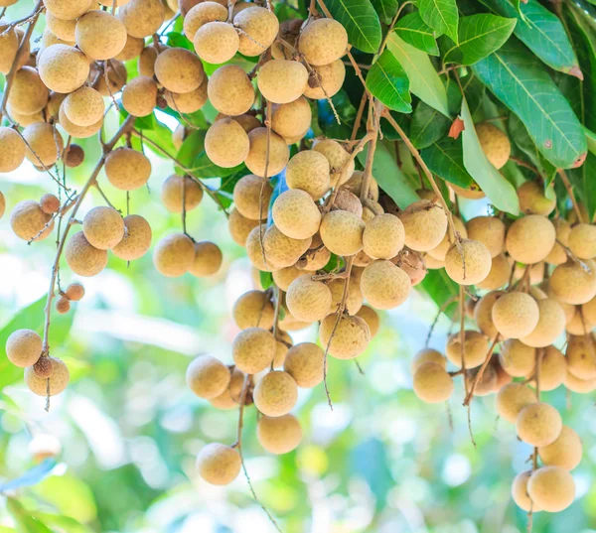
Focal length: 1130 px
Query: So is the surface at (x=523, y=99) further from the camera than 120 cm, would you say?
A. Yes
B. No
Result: B.
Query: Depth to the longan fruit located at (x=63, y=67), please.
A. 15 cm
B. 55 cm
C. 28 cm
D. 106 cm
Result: B.
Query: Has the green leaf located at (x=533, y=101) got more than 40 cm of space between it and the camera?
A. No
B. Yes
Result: B.
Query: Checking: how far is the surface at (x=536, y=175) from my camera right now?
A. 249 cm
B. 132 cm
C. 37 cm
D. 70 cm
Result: D.
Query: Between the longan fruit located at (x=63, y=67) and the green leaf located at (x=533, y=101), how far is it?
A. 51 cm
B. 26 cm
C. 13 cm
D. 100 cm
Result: B.
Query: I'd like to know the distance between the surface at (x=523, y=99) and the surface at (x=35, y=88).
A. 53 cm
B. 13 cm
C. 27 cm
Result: C.
